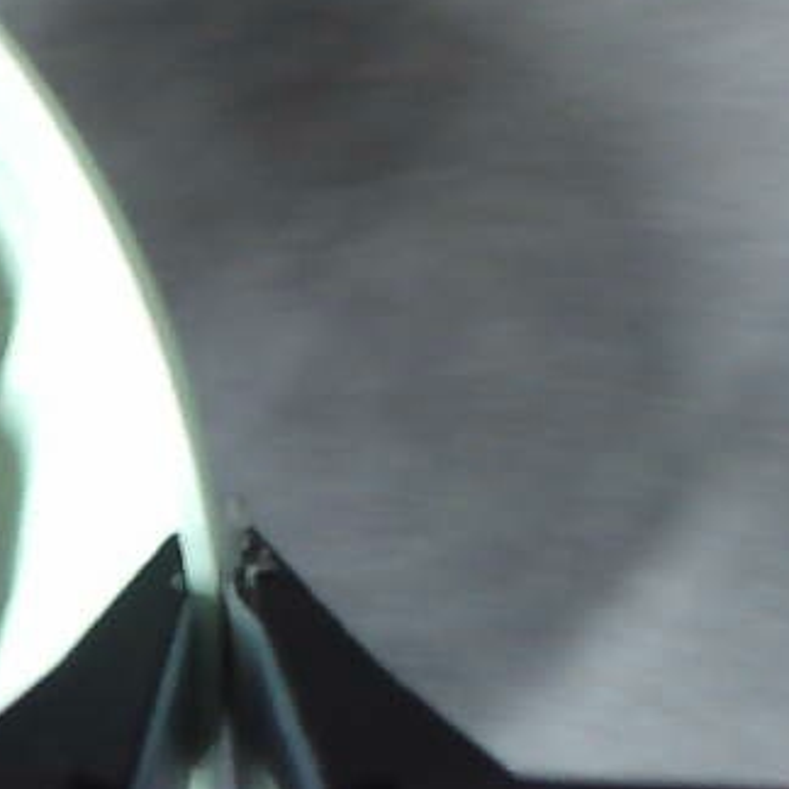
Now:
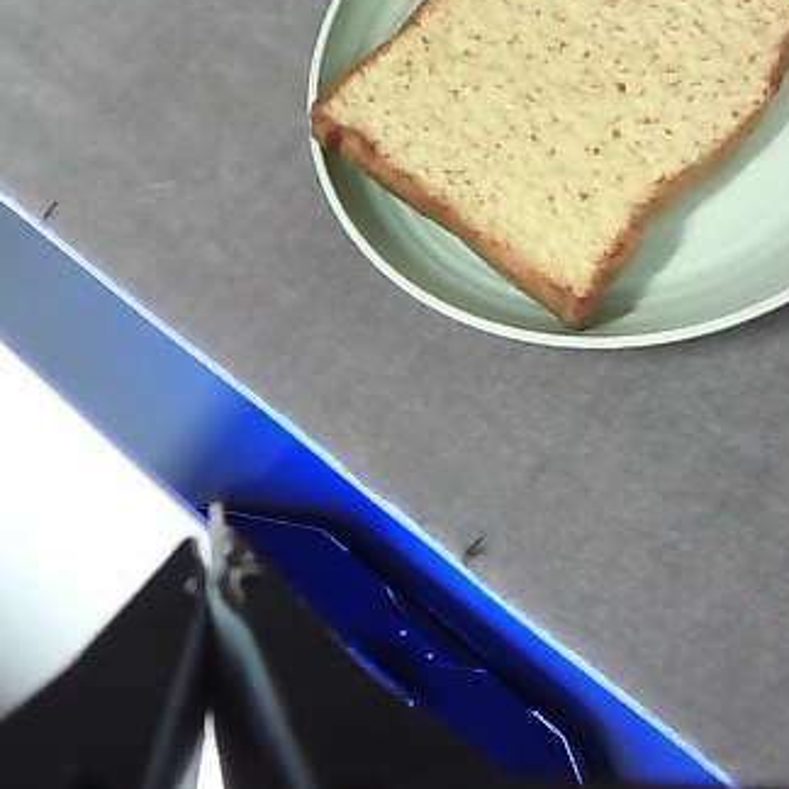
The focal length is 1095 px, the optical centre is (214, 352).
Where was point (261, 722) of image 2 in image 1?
on the gripper
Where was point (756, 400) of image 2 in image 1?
out of view
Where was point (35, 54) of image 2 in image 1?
out of view
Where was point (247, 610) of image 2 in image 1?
on the gripper
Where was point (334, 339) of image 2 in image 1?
out of view
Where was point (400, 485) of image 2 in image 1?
out of view
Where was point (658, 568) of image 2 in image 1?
out of view
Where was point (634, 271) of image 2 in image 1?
out of view
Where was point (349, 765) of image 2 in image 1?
on the gripper
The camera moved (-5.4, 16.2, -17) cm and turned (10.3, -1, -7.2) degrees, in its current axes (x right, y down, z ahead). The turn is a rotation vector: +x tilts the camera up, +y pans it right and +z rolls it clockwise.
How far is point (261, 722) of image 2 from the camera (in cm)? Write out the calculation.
Match in image 1: it moves with the camera, so can't triangulate
Depth ≈ 9.2 cm
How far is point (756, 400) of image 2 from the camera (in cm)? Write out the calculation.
Match in image 1: out of view, so can't triangulate
Depth ≈ 33.3 cm
